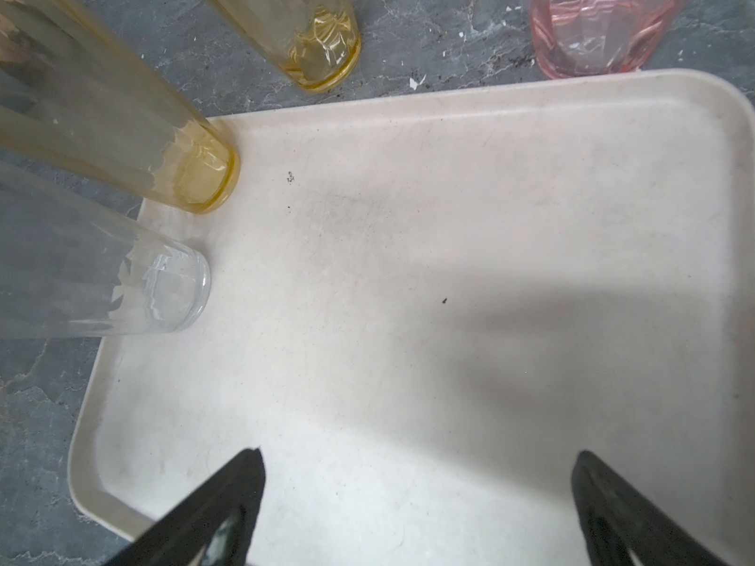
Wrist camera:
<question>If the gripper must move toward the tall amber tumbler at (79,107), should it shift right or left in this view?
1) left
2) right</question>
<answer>1</answer>
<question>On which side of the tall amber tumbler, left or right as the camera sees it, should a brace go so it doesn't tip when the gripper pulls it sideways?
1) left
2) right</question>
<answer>2</answer>
